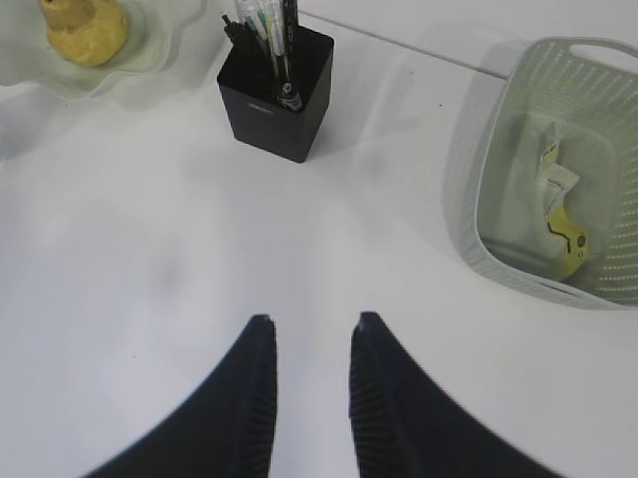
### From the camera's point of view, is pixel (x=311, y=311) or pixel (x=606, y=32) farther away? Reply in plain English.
Looks like pixel (x=606, y=32).

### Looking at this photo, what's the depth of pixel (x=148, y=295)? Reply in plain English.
Depth: 0.464 metres.

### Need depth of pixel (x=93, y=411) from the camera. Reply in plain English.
Estimated at 0.440 metres.

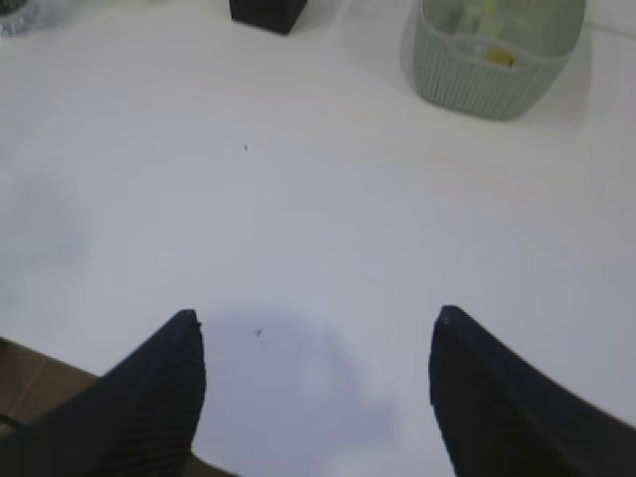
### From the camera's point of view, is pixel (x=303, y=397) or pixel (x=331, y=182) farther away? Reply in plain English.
Looks like pixel (x=331, y=182).

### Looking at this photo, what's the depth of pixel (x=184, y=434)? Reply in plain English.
Depth: 0.103 metres.

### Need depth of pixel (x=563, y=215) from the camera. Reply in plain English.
Estimated at 0.462 metres.

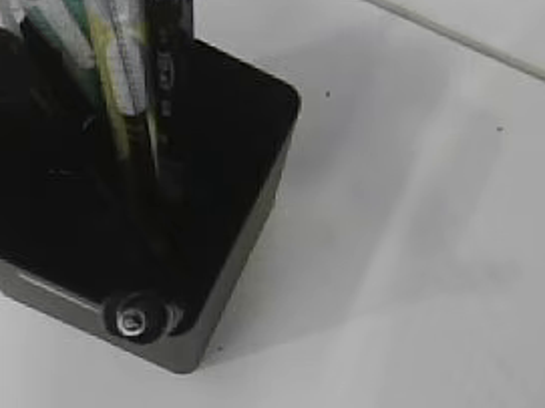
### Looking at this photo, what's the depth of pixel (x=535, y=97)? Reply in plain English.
Depth: 0.377 metres.

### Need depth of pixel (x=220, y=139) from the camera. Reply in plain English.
Estimated at 0.273 metres.

